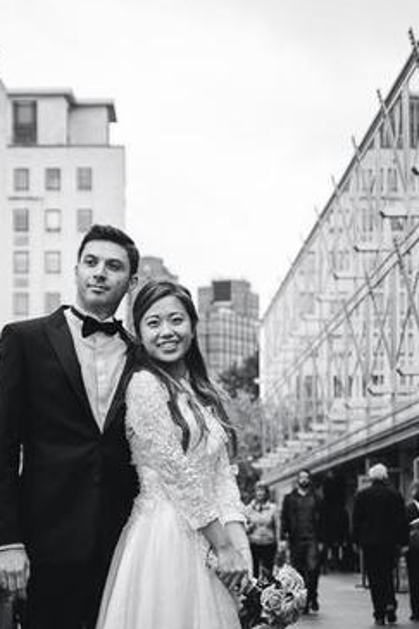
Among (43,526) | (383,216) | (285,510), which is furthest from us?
(383,216)

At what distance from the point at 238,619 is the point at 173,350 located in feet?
2.91

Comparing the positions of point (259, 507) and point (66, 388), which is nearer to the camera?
point (66, 388)

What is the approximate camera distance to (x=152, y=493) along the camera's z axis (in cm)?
532

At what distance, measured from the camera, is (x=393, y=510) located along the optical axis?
19.3 m

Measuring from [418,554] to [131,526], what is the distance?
14217 millimetres

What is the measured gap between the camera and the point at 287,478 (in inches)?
2698

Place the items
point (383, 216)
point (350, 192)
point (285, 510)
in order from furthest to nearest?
1. point (350, 192)
2. point (383, 216)
3. point (285, 510)

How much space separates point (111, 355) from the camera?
18.3 feet

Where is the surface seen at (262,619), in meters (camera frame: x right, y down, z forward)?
(0.17, 0.97, 5.37)

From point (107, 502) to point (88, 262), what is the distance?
2.63ft

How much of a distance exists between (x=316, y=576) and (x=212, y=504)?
1678 centimetres

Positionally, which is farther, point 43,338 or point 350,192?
point 350,192

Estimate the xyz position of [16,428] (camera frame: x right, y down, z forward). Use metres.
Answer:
(-0.62, 0.36, 5.37)

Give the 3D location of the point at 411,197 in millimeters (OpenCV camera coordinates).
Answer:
(4432, -2576, 37084)

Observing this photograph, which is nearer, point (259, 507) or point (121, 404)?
point (121, 404)

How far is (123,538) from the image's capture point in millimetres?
5321

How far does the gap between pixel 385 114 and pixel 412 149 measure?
3646mm

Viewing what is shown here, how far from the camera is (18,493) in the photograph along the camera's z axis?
5.32m

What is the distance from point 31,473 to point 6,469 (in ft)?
0.35

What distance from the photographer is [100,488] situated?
532cm

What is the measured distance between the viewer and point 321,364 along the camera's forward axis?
182ft

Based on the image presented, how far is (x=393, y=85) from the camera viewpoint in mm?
40537
